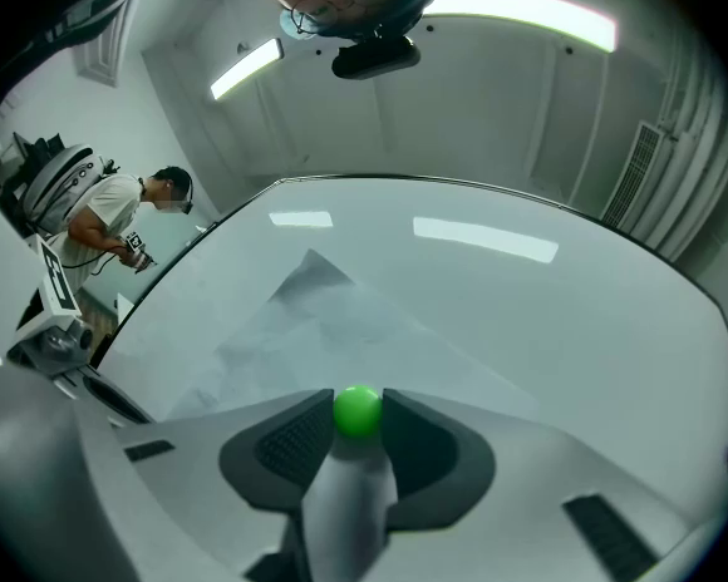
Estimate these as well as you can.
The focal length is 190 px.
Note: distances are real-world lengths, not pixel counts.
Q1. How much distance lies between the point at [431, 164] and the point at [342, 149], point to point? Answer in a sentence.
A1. It comes to 984 mm.

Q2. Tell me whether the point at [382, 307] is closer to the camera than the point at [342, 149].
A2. Yes

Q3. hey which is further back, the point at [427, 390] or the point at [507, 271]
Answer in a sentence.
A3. The farther one is the point at [507, 271].

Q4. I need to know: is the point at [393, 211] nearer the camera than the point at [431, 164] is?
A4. Yes

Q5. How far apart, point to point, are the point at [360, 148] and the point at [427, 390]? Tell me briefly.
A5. Around 2275 mm, point to point.

